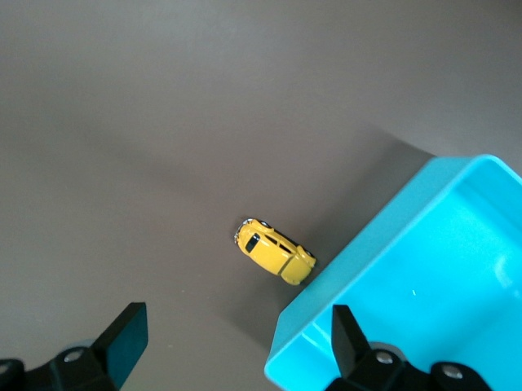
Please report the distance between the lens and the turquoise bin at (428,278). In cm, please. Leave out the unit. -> 41.4
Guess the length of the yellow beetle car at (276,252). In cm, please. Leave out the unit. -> 10.9
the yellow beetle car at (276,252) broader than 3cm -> Yes
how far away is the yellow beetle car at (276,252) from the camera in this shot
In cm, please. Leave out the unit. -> 39.2
